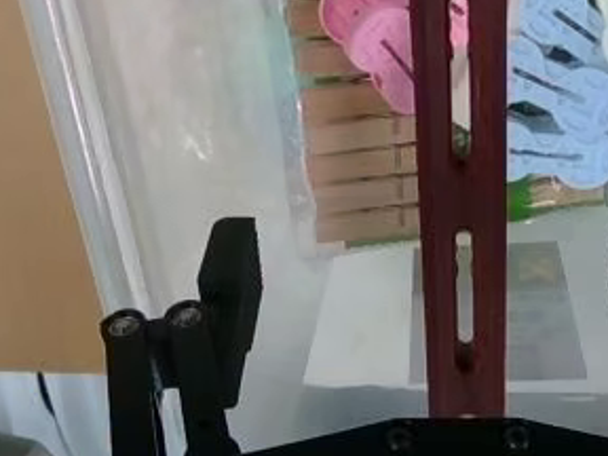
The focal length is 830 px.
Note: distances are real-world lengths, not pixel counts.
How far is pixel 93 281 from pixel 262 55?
17.6 cm

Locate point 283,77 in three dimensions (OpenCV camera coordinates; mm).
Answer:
(-9, -69, 375)

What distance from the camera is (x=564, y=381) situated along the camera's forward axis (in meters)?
0.29

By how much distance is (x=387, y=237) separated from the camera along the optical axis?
1.148 feet

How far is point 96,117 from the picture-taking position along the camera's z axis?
0.41m

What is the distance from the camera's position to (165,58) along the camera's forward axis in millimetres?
385

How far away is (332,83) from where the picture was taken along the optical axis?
323 millimetres

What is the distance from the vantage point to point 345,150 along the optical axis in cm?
33.5

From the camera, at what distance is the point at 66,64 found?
39.9 centimetres

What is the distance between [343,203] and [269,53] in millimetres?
79

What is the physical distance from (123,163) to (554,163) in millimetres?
214

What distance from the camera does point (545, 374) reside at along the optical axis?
0.946 ft

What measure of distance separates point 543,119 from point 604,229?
0.232ft

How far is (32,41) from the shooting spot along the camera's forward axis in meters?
0.40

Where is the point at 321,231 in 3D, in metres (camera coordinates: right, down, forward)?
(0.008, 0.001, 0.354)

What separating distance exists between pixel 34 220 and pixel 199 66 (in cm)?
14.0

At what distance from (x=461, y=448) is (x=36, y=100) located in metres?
0.35

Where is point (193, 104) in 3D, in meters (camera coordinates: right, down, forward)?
(-0.052, -0.059, 0.394)
